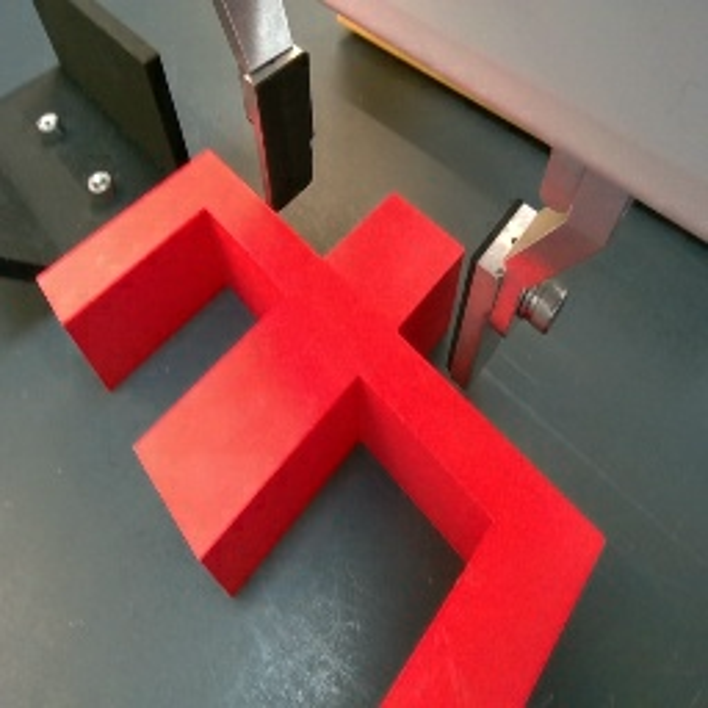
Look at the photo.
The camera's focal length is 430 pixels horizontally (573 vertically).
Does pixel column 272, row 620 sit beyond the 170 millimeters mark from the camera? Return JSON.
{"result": false}
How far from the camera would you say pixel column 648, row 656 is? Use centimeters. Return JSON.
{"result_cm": 11.1}
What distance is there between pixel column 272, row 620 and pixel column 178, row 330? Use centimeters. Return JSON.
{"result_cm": 8.7}
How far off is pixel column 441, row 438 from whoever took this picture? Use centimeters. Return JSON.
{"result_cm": 10.7}
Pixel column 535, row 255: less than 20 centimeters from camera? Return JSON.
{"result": true}
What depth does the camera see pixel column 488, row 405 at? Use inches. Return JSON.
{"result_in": 5.7}
